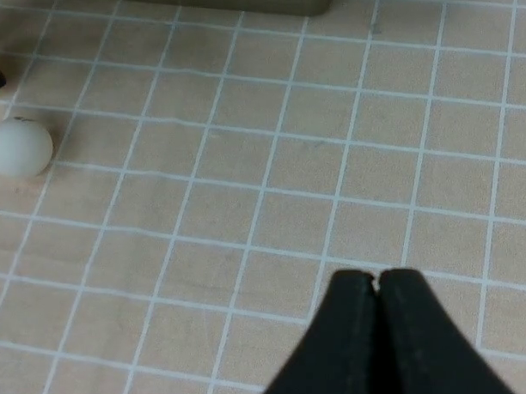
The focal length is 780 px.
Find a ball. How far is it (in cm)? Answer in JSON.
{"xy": [18, 140], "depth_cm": 49.3}
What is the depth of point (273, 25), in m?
0.554
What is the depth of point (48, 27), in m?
0.574
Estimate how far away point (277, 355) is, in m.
0.446
